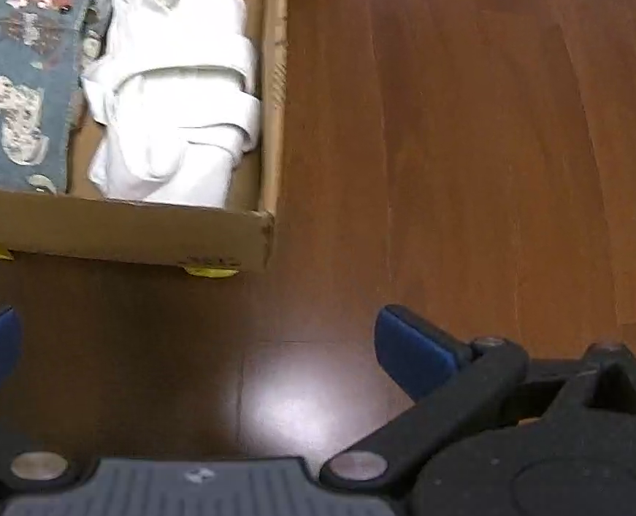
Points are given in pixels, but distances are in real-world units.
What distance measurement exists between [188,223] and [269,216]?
4.1cm

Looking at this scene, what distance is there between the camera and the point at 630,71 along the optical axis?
25.03 inches

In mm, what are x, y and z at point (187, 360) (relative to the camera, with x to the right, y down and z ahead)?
(-115, 94, 484)

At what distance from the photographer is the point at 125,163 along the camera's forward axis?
0.905ft

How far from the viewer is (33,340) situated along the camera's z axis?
463 mm

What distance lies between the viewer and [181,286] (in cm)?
49.5

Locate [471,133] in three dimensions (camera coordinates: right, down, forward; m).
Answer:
(0.170, -0.128, 0.575)

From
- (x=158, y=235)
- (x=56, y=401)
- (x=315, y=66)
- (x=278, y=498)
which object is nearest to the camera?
(x=278, y=498)

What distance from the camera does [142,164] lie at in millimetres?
279

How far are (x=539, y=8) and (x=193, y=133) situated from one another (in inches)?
22.01

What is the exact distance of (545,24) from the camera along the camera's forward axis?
24.89 inches

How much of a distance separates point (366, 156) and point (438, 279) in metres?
0.142

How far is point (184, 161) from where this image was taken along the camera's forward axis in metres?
0.301

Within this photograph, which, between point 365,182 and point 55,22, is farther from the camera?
point 365,182

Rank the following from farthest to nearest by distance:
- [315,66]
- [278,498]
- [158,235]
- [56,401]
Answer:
[315,66] > [56,401] > [158,235] > [278,498]

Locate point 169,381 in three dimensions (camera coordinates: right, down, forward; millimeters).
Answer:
(-129, 113, 478)

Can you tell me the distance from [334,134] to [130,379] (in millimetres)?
310

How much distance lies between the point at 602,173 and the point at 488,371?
60.5cm

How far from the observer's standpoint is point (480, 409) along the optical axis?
0.074 m

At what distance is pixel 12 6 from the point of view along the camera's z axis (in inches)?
11.53

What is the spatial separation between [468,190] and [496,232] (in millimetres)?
53

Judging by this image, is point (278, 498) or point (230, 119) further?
point (230, 119)
